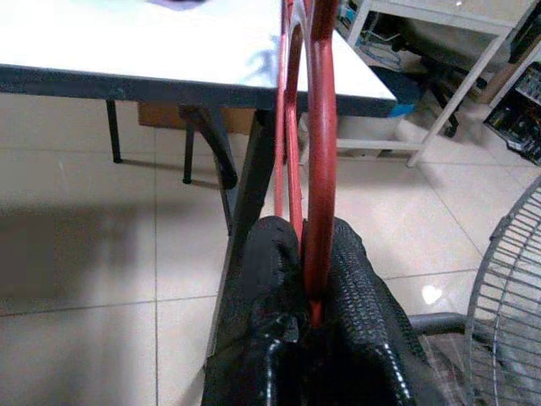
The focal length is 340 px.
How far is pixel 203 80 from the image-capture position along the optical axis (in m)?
0.21

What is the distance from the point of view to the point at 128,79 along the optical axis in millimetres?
197

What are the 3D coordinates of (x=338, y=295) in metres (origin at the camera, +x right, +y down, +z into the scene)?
(0.013, 0.017, 0.061)

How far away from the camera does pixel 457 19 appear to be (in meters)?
0.99

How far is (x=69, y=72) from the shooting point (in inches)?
7.34

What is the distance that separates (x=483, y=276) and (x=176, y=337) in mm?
695

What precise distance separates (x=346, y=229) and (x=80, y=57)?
19.2 cm

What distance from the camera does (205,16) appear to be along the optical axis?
0.895 feet

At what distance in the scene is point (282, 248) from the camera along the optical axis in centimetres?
6.9

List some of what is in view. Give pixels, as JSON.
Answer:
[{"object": "hanger", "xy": [322, 127]}]

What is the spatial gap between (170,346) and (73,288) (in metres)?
0.28

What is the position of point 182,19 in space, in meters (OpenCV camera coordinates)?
(-0.066, -0.140, 0.261)

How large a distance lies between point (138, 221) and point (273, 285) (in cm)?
100.9

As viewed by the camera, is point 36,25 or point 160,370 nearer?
point 36,25

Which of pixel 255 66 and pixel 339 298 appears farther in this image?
pixel 255 66

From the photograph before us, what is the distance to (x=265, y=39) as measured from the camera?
0.873ft

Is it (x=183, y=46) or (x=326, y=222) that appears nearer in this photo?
(x=326, y=222)

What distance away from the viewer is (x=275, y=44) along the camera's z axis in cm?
26.4
